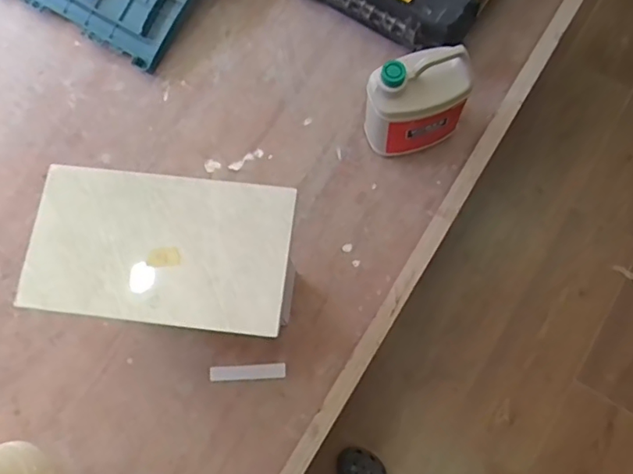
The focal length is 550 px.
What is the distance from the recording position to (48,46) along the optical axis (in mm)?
1189

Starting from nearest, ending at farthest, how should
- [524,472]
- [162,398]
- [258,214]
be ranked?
[258,214]
[162,398]
[524,472]

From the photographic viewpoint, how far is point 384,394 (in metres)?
1.296

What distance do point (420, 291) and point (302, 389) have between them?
475 mm

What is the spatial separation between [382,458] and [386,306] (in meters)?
0.505

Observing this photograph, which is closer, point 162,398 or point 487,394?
point 162,398

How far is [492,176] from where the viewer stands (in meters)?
1.383

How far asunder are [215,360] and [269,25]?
71.3cm

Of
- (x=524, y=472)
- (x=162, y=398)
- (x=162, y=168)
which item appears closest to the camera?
(x=162, y=398)

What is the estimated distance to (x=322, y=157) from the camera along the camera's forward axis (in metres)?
1.092

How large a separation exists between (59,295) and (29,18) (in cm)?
81.3

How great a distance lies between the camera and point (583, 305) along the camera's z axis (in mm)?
1276

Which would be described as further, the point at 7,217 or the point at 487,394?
the point at 487,394

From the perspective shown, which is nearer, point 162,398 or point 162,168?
point 162,398

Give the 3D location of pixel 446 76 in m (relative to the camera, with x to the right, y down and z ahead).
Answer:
(0.210, -0.260, 0.885)

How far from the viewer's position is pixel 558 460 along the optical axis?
1.228 meters

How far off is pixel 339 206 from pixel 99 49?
62.6cm

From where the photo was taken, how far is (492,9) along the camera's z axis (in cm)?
115.6

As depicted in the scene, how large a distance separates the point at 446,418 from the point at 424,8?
0.892m

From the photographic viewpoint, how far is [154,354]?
99.8cm

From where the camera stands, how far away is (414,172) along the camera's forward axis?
3.472 feet

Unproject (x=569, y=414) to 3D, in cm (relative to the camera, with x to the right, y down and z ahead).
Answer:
(58.6, 41.2, 126.4)

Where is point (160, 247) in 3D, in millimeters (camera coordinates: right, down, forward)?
(-205, 14, 715)
